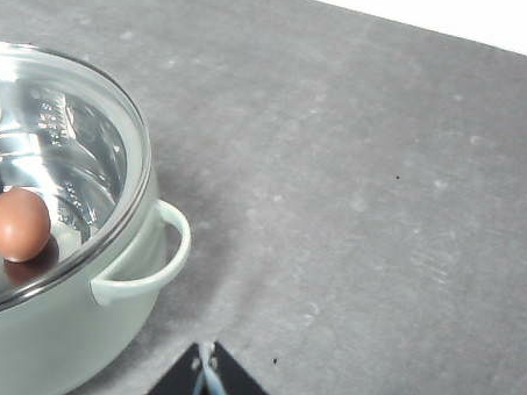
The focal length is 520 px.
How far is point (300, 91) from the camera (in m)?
0.590
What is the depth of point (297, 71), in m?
0.614
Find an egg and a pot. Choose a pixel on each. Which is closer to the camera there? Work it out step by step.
Egg: at (20, 224), depth ≈ 36.0 cm
Pot: at (0, 327), depth ≈ 26.7 cm
Comparison: 26.7 < 36.0
Closer: pot
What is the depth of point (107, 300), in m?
0.297
